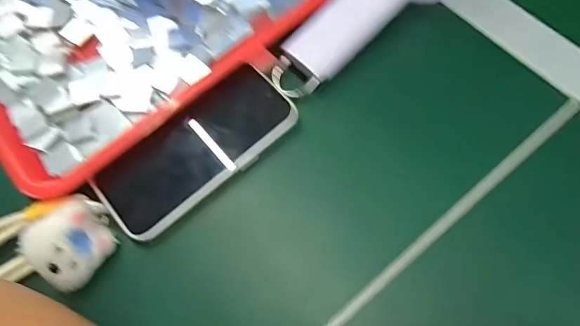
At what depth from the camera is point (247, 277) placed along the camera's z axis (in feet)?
1.08

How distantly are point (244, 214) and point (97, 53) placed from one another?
18.6 cm

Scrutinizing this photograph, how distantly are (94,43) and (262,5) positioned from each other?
14.4cm

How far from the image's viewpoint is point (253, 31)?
346 millimetres

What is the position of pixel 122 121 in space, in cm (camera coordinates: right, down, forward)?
(-12.5, -3.1, 32.6)

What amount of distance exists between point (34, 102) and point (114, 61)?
0.07 metres

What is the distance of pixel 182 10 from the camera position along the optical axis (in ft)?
1.21

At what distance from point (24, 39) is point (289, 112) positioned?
23.8cm

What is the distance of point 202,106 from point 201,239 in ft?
0.32

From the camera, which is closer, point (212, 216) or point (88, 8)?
point (212, 216)

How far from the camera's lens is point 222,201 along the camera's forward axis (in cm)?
31.7

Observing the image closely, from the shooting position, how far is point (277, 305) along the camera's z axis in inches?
13.18

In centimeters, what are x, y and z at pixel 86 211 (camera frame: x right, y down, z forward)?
(-13.2, 3.2, 28.4)

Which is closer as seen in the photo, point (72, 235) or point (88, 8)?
point (72, 235)

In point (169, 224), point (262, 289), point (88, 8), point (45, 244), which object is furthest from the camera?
point (88, 8)

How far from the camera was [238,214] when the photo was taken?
0.33 metres

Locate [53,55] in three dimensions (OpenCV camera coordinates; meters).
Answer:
(-0.196, -0.089, 0.362)

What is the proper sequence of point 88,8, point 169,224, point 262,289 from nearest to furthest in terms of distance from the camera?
1. point 169,224
2. point 262,289
3. point 88,8

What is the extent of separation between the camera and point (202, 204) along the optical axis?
1.021 feet

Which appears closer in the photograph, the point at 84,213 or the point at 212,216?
the point at 84,213

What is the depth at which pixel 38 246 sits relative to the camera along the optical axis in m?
0.27

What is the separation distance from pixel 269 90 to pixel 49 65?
18.2 cm

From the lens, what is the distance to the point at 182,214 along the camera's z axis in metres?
0.30
